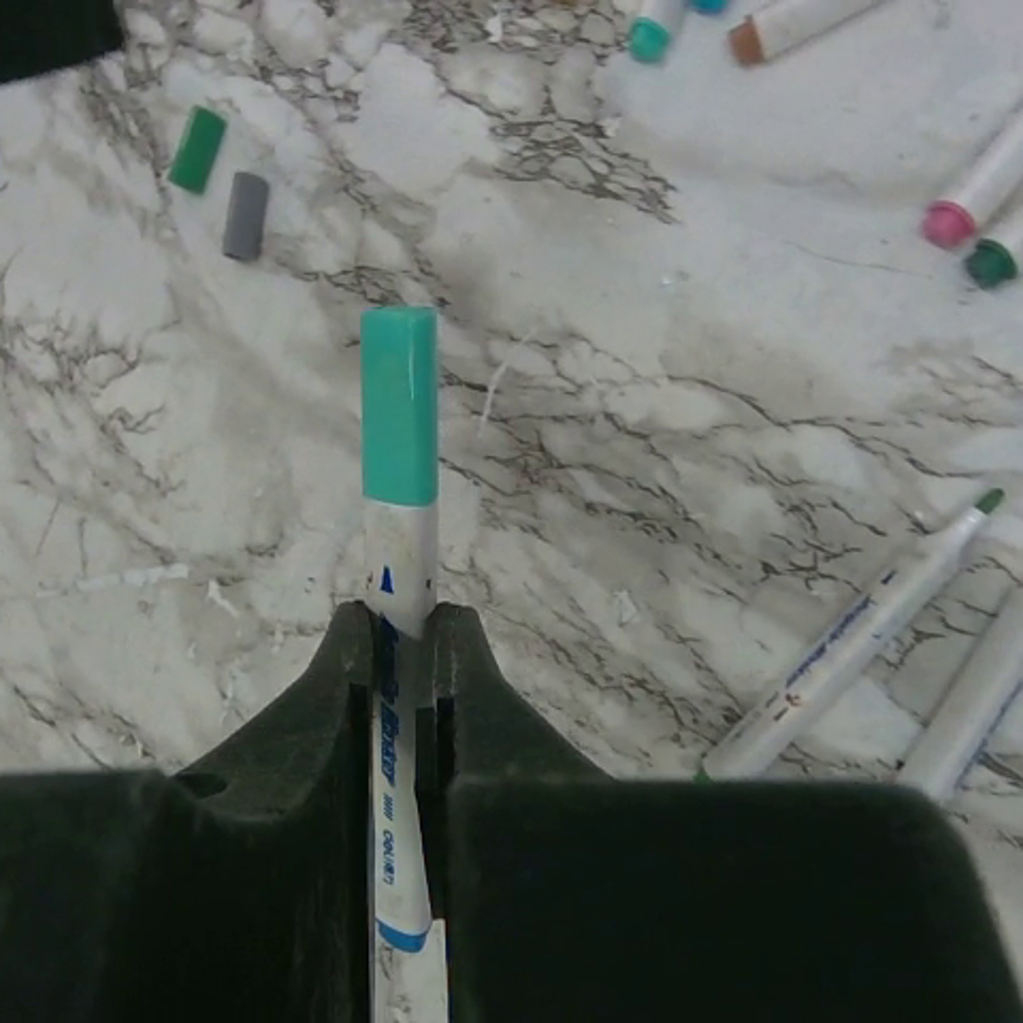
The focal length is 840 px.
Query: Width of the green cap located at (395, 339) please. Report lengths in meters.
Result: ~0.012 meters
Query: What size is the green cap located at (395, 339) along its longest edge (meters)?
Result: ~0.030 meters
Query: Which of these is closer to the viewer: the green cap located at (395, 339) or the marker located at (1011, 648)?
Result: the green cap
